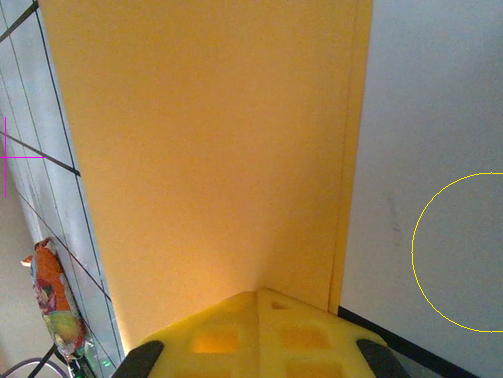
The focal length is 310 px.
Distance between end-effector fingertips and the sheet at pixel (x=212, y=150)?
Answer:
4.8 cm
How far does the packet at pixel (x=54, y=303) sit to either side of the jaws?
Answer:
23.2 cm to the left
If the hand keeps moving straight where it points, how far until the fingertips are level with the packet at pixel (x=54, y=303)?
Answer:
19.3 cm
